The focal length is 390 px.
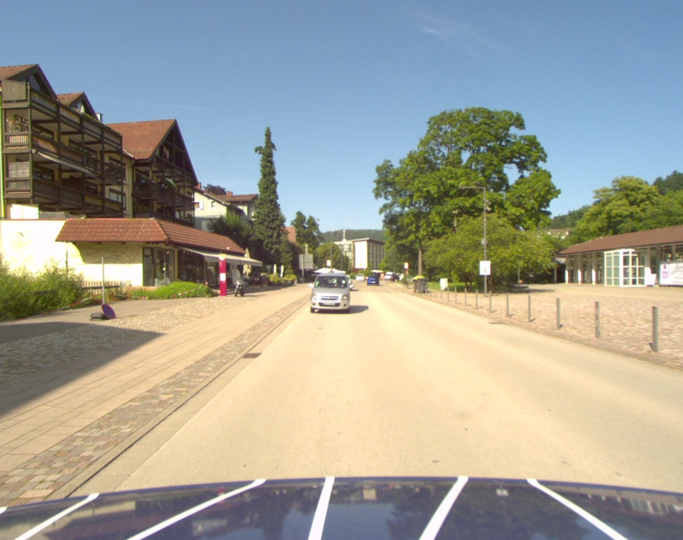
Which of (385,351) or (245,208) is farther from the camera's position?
(245,208)

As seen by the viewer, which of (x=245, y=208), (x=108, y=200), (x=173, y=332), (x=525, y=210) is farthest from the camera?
(x=245, y=208)

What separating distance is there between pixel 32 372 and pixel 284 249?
46581mm

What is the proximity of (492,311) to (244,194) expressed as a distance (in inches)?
2022

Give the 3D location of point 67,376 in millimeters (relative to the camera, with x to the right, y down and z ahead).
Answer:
(-4692, 1816, 6517)

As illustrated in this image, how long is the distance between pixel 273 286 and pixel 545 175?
2947cm

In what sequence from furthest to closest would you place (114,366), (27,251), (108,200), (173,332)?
1. (108,200)
2. (27,251)
3. (173,332)
4. (114,366)

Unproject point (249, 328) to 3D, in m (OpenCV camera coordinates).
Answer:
(-2.97, 1.85, 12.34)

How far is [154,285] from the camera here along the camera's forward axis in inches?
941

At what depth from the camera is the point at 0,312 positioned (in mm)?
12838

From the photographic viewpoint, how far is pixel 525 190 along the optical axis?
37.9 m

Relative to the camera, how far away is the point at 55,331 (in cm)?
1074

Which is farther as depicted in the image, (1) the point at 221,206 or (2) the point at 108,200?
(1) the point at 221,206

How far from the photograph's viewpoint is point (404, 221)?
2309 inches

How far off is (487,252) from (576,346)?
1836cm

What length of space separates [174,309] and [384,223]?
50.2 meters

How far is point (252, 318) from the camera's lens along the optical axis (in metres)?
14.6

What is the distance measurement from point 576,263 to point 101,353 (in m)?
47.9

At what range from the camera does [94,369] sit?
708 cm

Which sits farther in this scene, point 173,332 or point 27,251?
point 27,251

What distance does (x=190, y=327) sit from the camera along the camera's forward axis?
12340 mm

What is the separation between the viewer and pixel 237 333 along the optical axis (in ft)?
37.7

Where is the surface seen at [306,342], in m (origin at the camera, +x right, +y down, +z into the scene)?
(-0.92, 1.85, 9.95)
